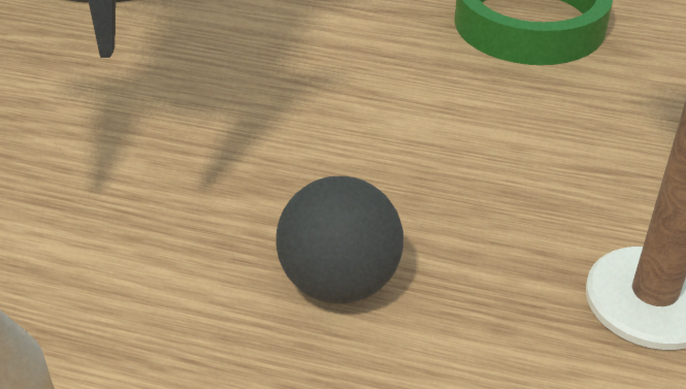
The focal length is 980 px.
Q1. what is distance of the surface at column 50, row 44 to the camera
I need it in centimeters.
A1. about 60.8 cm

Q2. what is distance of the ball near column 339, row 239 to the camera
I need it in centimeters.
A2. about 40.8 cm

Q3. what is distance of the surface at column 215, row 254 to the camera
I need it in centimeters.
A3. about 46.9 cm

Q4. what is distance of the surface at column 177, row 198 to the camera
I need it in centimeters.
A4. about 49.9 cm

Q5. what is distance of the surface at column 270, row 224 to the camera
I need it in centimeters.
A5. about 48.5 cm

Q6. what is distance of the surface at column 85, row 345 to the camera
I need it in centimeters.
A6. about 42.6 cm

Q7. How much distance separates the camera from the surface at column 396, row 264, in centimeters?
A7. about 42.7 cm

